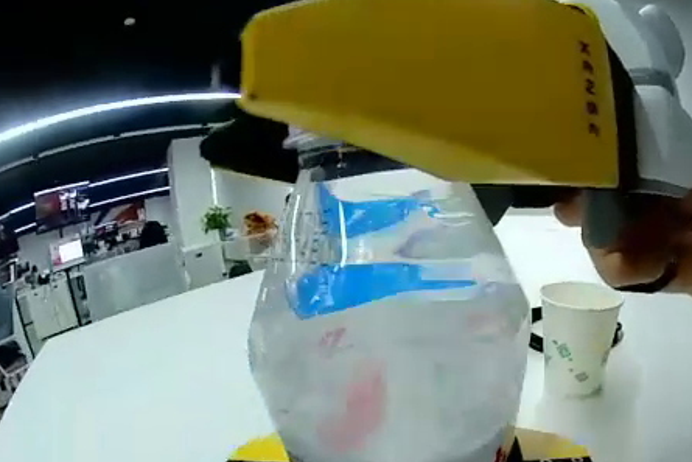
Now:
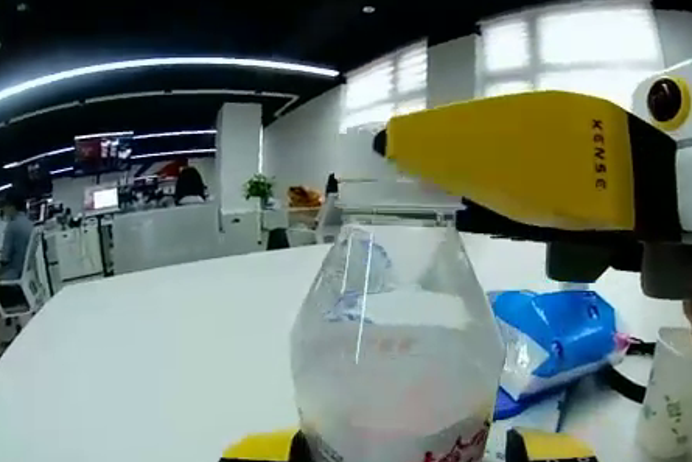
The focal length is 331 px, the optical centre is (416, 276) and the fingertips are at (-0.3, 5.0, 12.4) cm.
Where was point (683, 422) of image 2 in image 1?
[575, 360]
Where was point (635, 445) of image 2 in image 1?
[546, 392]
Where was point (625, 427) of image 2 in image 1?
[537, 377]
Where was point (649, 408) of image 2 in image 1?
[546, 354]
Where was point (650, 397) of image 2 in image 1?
[546, 344]
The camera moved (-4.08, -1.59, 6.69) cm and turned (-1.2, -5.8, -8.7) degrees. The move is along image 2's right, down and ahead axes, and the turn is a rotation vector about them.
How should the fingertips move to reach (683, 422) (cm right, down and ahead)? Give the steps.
Same point in image 1: (575, 360)
Lens distortion: too large to triangulate
Depth ≈ 15.2 cm
Right of the camera ≈ 18.1 cm
Down from the camera ≈ 9.8 cm
Offset = (right, down, depth) - fingertips = (18.1, 9.8, 15.2) - (-0.3, 5.0, 12.4) = (18.4, 4.8, 2.8) cm
Would closing now pinch that exact spot? no
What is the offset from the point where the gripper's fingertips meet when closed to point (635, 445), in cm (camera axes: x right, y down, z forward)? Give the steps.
Same point in image 1: (546, 392)
Lens distortion: too large to triangulate
Depth ≈ 18.3 cm
Right of the camera ≈ 16.3 cm
Down from the camera ≈ 12.6 cm
Offset = (right, down, depth) - fingertips = (16.3, 12.6, 18.3) - (-0.3, 5.0, 12.4) = (16.6, 7.6, 5.9) cm
Would closing now pinch that exact spot? no
